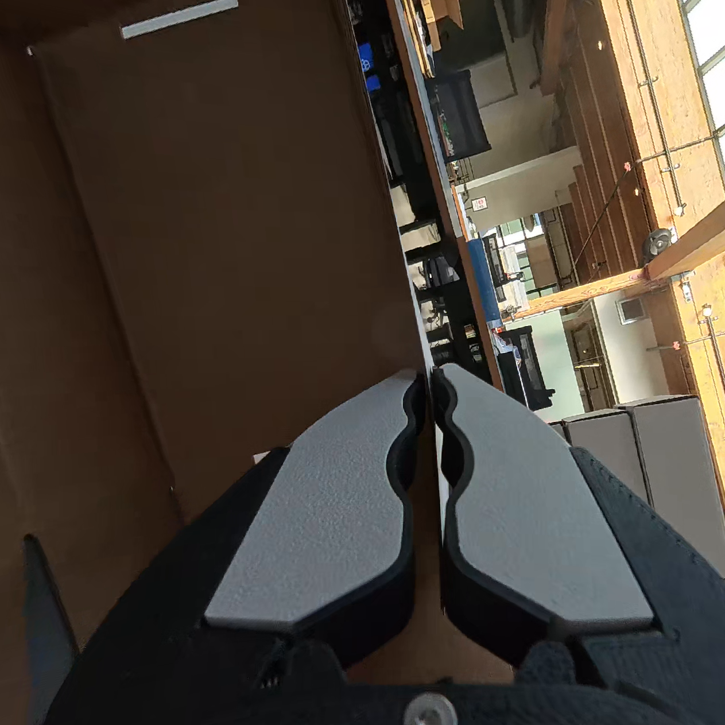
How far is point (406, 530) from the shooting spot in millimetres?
74

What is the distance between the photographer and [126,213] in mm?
175

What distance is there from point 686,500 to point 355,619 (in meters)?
0.398

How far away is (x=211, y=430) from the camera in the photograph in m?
0.172

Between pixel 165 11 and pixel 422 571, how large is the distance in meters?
0.191

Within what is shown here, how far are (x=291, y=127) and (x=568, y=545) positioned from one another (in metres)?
0.146

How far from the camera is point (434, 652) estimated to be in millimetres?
134

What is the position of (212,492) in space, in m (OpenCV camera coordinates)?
(-0.051, 0.049, 0.174)

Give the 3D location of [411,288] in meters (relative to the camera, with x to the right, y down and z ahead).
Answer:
(0.017, -0.022, 0.146)

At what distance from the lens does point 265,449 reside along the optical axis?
16.7 centimetres

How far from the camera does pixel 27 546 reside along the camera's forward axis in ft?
0.415

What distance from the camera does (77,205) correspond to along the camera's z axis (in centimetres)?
17.9

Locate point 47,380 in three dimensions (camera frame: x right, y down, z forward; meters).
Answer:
(-0.086, 0.007, 0.147)

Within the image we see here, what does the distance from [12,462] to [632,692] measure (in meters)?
0.145

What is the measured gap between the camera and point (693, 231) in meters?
4.233

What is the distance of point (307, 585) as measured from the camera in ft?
0.222
